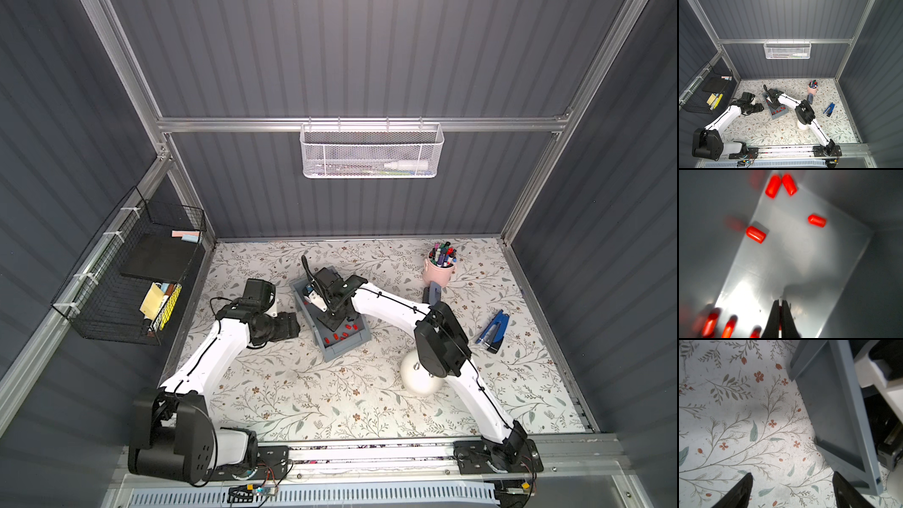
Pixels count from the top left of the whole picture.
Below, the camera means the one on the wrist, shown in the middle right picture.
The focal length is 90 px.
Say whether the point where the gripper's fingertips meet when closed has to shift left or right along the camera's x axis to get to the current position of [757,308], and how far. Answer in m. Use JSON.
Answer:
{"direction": "left", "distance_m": 0.028}

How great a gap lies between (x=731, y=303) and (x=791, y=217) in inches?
4.33

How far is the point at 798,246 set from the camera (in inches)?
4.13

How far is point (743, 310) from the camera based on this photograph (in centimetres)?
10.2

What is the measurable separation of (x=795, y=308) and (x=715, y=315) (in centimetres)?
9.0

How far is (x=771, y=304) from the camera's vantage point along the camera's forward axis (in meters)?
0.106

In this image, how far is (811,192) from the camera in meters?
0.099

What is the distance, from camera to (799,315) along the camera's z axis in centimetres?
11.3

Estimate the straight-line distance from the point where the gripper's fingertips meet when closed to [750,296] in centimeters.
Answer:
3.7

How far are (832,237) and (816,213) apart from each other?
0.030 metres

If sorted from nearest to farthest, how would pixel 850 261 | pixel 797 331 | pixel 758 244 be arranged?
pixel 797 331 < pixel 758 244 < pixel 850 261

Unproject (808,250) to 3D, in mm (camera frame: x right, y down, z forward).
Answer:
(19, -4, 107)

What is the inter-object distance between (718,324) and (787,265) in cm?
10.0

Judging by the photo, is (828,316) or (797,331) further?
(828,316)

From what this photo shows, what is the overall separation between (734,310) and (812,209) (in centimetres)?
13.4

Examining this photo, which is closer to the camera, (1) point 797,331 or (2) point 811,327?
(1) point 797,331

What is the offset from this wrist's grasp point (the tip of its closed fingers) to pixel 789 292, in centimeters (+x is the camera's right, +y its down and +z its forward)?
(0.7, -0.9, 1.2)

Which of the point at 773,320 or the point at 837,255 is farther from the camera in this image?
the point at 837,255

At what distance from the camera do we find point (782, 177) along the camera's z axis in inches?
3.68

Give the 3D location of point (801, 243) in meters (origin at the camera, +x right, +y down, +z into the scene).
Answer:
(0.011, -0.011, 0.105)

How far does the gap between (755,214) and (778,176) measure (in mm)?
42

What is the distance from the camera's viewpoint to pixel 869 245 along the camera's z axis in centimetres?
11.7

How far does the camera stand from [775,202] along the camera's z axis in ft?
0.311

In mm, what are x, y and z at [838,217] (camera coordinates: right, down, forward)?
(51, -37, 108)

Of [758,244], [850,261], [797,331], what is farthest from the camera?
[850,261]

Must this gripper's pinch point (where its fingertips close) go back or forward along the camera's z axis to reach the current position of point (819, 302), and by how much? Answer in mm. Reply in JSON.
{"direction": "forward", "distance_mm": 21}

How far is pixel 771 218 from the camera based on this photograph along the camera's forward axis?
0.316 feet
